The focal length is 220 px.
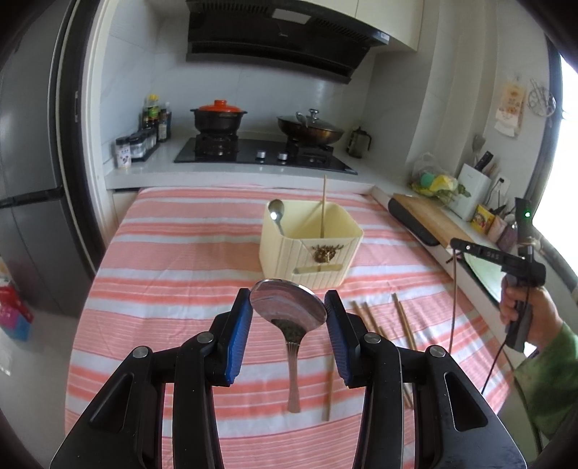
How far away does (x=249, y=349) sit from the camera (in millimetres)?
299

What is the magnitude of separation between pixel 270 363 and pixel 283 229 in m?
0.260

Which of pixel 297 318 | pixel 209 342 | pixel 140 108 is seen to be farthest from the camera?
pixel 140 108

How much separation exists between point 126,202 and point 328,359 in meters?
0.778

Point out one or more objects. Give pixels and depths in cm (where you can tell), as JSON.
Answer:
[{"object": "large metal spoon", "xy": [289, 307], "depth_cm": 12.3}, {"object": "small spoon", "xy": [276, 213]}, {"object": "pink striped cloth", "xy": [173, 274], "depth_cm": 37.8}, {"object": "wok", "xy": [310, 128], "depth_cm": 83.1}, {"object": "fridge", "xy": [32, 173]}, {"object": "pot", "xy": [218, 117], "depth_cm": 76.4}]

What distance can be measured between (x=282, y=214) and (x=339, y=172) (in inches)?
21.53

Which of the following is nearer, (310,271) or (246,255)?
(310,271)

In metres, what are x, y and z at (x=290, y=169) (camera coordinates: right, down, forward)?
(0.015, -0.262, 0.809)

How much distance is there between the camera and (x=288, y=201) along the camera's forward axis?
1.419 feet

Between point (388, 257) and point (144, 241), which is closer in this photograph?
point (144, 241)

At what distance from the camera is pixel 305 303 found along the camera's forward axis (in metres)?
0.124

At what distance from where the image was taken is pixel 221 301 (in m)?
0.358

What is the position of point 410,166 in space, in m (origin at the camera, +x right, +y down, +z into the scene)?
(0.610, -0.359, 0.944)

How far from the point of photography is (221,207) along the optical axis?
0.600m

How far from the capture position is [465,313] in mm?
408

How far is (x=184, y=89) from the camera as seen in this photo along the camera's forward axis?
2.901 ft

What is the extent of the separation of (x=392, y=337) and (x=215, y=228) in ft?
1.479

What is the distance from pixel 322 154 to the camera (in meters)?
0.981
